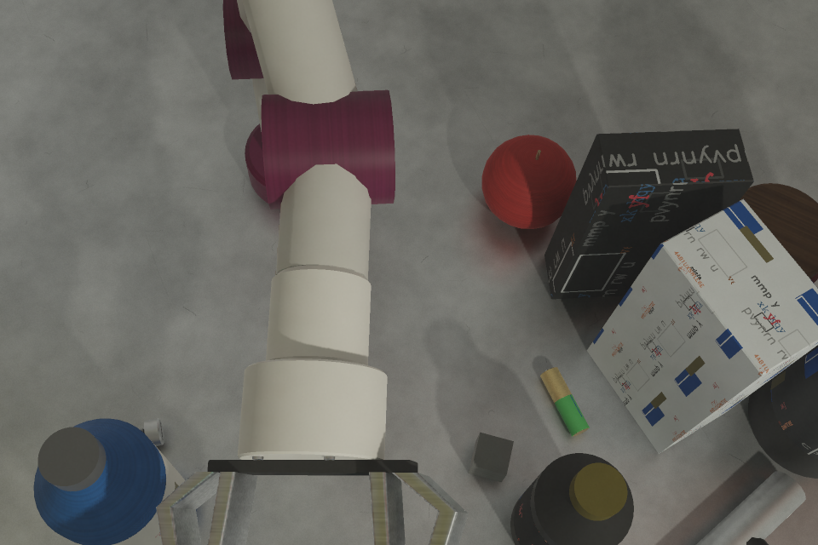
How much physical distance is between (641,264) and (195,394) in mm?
337

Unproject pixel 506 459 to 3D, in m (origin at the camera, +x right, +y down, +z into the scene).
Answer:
(0.067, 0.129, 0.596)

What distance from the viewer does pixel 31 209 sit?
68.7 centimetres

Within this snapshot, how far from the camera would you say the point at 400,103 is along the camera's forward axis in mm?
749

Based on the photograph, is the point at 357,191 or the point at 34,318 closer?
the point at 357,191

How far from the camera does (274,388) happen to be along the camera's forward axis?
0.38m

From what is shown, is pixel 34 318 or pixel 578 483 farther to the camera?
pixel 34 318

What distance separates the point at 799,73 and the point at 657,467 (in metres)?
0.40

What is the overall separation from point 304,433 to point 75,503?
16.0cm

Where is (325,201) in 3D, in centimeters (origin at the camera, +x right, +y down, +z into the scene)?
(-4.0, -3.4, 41.7)

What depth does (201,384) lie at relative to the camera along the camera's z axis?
63.3cm

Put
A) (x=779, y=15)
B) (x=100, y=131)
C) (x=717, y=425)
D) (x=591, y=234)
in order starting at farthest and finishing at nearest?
(x=779, y=15) → (x=100, y=131) → (x=717, y=425) → (x=591, y=234)

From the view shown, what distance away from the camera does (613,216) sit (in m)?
0.56

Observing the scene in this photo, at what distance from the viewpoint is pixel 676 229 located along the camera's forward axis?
22.90 inches

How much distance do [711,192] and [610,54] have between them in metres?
0.29

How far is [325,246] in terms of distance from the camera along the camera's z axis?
41.0 centimetres

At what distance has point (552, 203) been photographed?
0.65m
